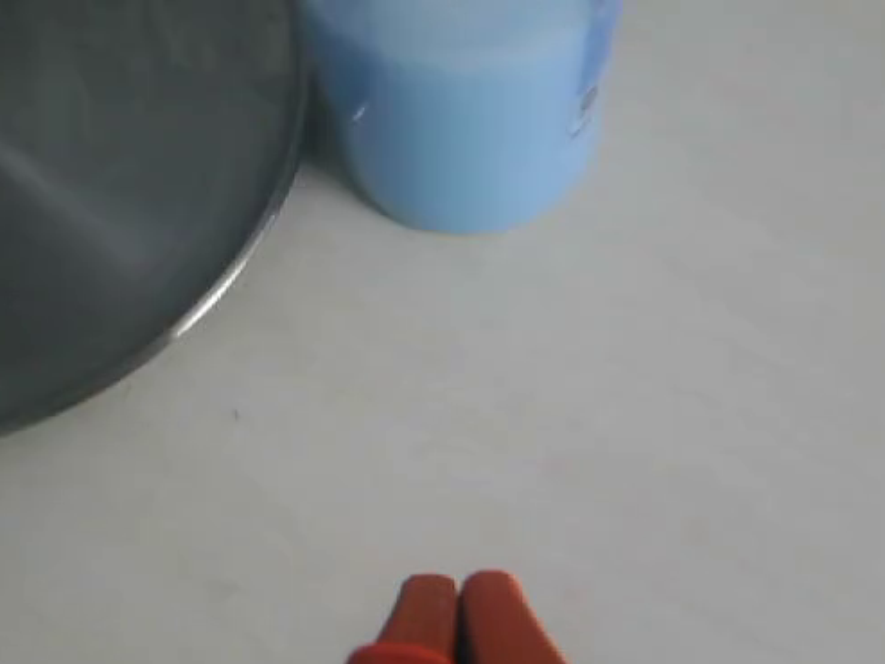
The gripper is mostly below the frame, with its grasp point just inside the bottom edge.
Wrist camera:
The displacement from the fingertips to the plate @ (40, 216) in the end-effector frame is 12.6 centimetres to the left, 2.9 centimetres up and 17.8 centimetres forward.
